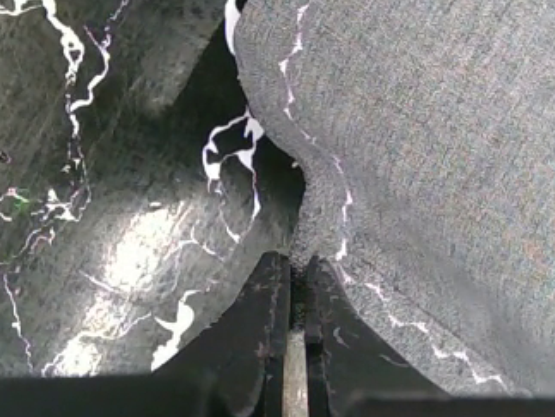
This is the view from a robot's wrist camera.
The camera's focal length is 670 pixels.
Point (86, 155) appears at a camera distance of nine inches.
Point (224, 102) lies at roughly nine inches from the camera.
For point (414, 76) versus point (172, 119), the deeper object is point (172, 119).
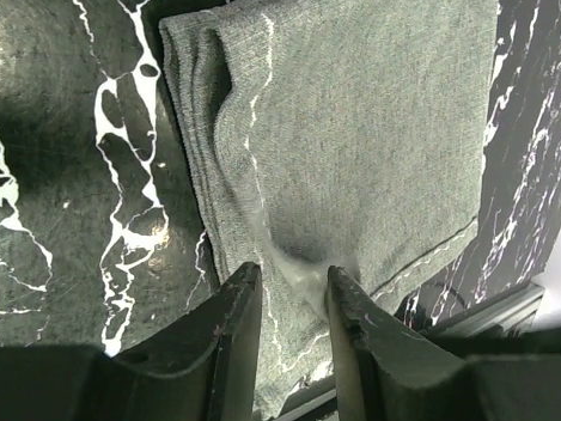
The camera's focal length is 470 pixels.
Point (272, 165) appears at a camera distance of nine inches.
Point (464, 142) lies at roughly fourteen inches from the camera.
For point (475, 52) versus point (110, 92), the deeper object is point (475, 52).
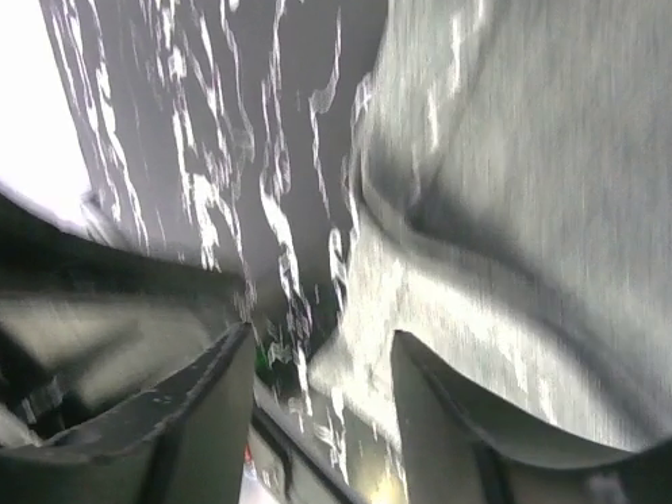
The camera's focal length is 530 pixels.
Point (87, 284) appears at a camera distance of seven inches.
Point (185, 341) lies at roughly seven inches from the camera.
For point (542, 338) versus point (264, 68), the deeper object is point (264, 68).
